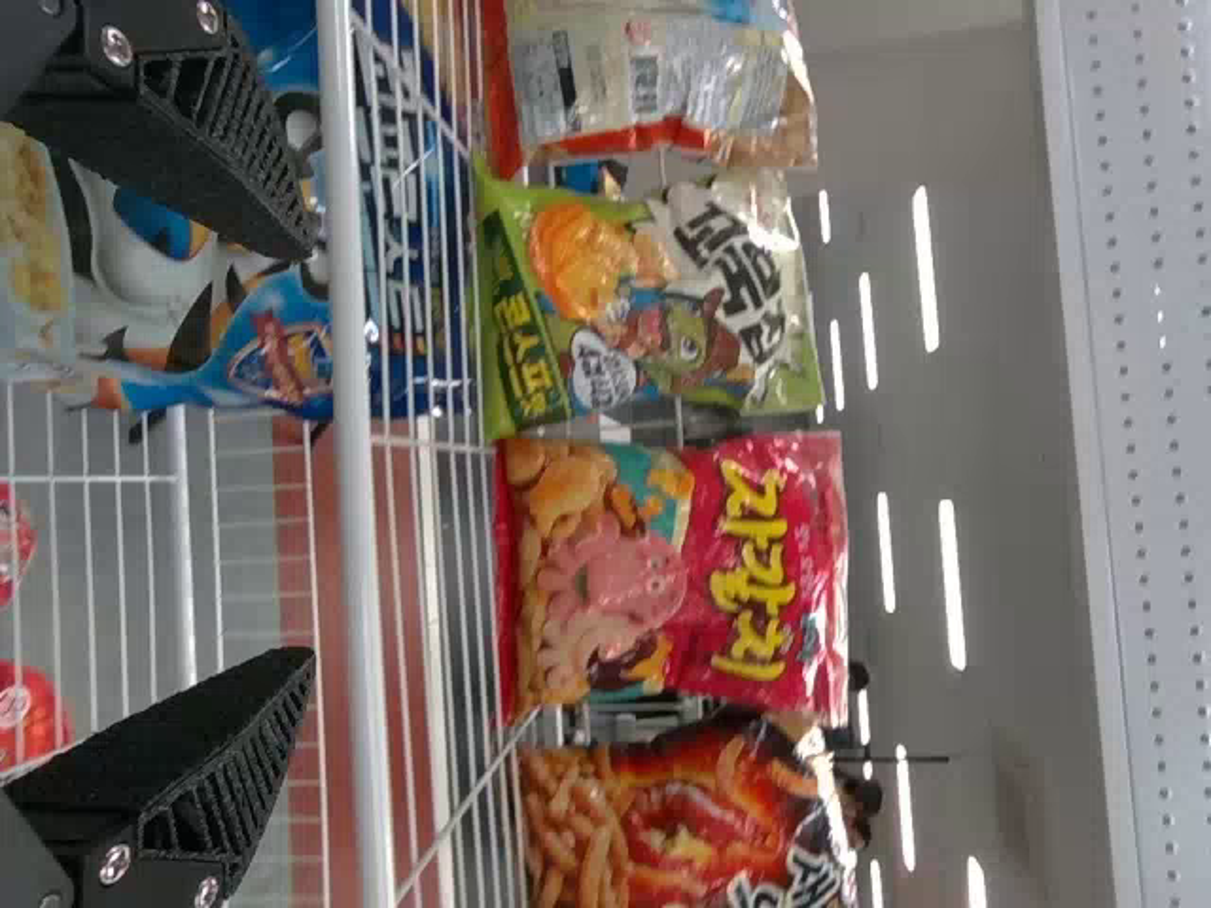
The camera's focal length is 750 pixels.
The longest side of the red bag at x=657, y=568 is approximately 207mm.
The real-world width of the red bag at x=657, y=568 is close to 133mm.
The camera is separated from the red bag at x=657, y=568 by 408mm.
